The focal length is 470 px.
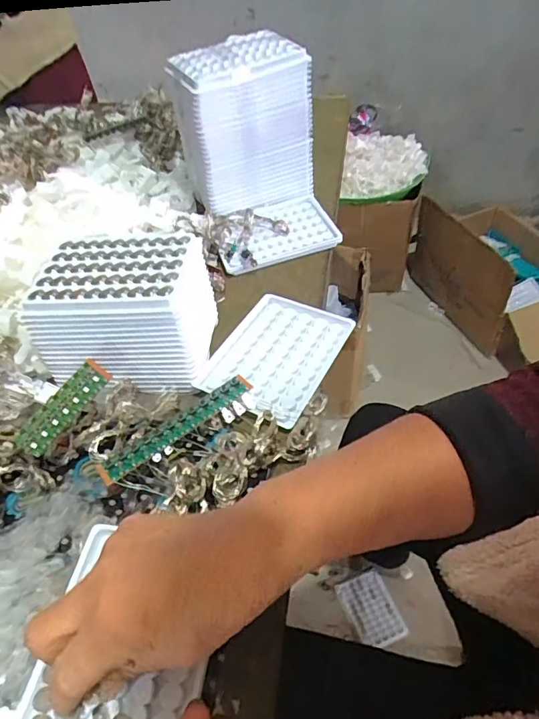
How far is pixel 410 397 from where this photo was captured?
1.26m

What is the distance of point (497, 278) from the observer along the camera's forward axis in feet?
4.07

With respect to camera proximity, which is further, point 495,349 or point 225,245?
point 495,349

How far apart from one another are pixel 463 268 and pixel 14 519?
1.14m

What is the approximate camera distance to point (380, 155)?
1.38 metres

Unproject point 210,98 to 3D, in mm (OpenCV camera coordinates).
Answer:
(-58, -254, 462)

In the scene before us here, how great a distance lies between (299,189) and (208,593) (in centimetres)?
47.4

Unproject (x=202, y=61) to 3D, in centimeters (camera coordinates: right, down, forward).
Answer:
(-6.8, -29.9, 47.7)

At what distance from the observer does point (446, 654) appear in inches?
33.53

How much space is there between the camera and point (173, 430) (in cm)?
35.2

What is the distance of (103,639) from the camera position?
0.667 ft

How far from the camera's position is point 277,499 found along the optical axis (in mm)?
248

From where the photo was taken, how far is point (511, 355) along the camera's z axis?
1283 mm

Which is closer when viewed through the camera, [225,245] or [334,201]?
[225,245]

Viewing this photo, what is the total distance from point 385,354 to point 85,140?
3.068ft

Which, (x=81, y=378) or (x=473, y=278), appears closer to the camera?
(x=81, y=378)

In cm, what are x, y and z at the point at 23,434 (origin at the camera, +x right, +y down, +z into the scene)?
(-16.7, 5.1, 32.1)

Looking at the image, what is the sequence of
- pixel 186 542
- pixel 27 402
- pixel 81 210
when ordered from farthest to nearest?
pixel 81 210, pixel 27 402, pixel 186 542

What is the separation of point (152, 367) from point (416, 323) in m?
1.16

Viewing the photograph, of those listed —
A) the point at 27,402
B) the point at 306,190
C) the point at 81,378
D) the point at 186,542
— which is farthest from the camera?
the point at 306,190

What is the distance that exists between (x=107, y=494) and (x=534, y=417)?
0.29 meters

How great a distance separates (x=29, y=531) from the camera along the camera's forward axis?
0.32m

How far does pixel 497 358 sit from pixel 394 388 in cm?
29.0
